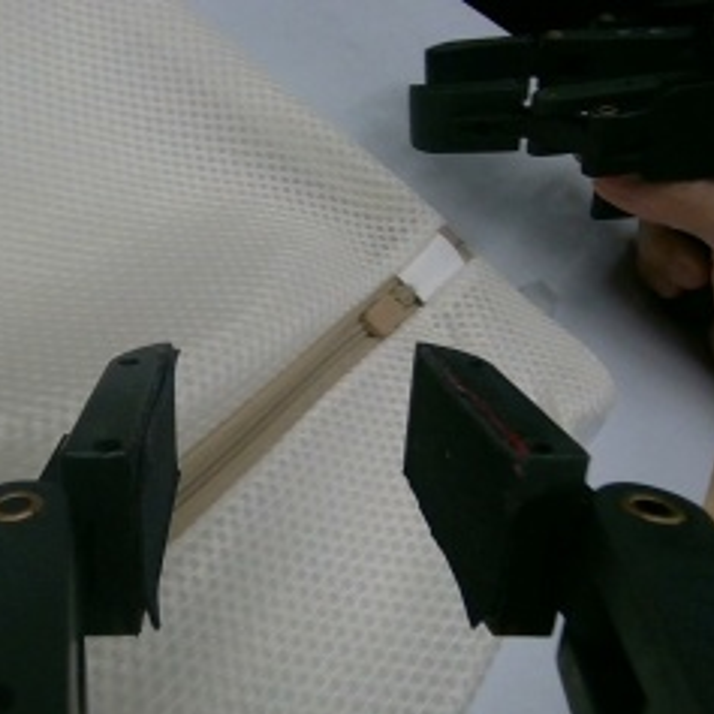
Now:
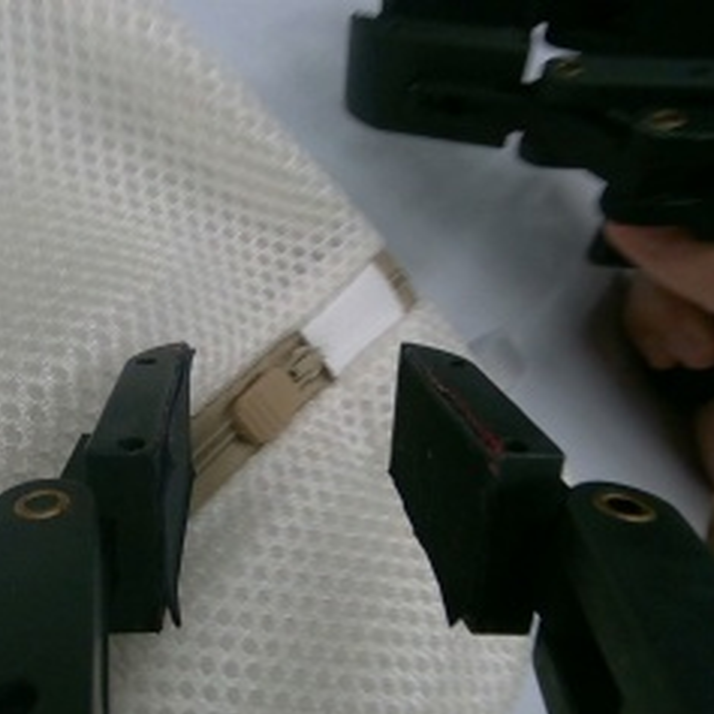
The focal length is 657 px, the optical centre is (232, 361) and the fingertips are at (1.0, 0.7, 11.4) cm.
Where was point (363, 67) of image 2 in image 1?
[419, 116]
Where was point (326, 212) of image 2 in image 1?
[406, 204]
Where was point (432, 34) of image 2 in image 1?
[461, 89]
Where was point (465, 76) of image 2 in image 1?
[485, 109]
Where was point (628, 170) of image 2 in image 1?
[592, 144]
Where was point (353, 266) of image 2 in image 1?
[427, 235]
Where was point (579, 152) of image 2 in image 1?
[563, 140]
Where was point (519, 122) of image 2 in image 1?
[522, 129]
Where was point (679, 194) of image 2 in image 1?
[627, 152]
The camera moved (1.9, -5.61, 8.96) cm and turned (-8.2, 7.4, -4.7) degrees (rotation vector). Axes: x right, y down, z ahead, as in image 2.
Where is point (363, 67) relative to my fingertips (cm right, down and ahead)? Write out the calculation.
In image 1: (419, 116)
Lens distortion: small
Without the rotation = (419, 116) rotated by (8.2, -7.4, 4.7) degrees = (363, 25)
Shift in y = 25 - 67 = -42 px
Pixels from centre = 25 - 361 = -336 px
Depth = (focal length * move down - pixels from centre * move ahead) / shift = (657 * (-5.61) - (-336) * 8.96) / (-42) = (-3685.77 - (-3010.56)) / (-42) = -675.21 / (-42) = 16.1 cm
Right of the camera = (x - centre x) * depth / focal length = (363 - 232) * 16.1 / 657 = 3.2 cm
Down from the camera = (y - centre y) * depth / focal length = (67 - 361) * 16.1 / 657 = -7.2 cm
Offset = (right, down, depth) - fingertips = (3.2, -7.2, 16.1) - (1.0, 0.7, 11.4) = (2.2, -7.9, 4.7) cm
If I closed now, would that point be between the fingertips? no
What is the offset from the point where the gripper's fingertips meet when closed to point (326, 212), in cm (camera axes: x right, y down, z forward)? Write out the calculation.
In image 1: (406, 204)
Lens distortion: small
Without the rotation = (406, 204) rotated by (8.2, -7.4, 4.7) degrees = (339, 118)
Shift in y = 118 - 212 = -94 px
Pixels from centre = 118 - 361 = -243 px
Depth = (focal length * move down - pixels from centre * move ahead) / shift = (657 * (-5.61) - (-243) * 8.96) / (-94) = (-3685.77 - (-2177.28)) / (-94) = -1508.49 / (-94) = 16.0 cm
Right of the camera = (x - centre x) * depth / focal length = (326 - 232) * 16.0 / 657 = 2.3 cm
Down from the camera = (y - centre y) * depth / focal length = (212 - 361) * 16.0 / 657 = -3.6 cm
Offset = (right, down, depth) - fingertips = (2.3, -3.6, 16.0) - (1.0, 0.7, 11.4) = (1.3, -4.3, 4.6) cm
If I closed now, would that point be between the fingertips? no
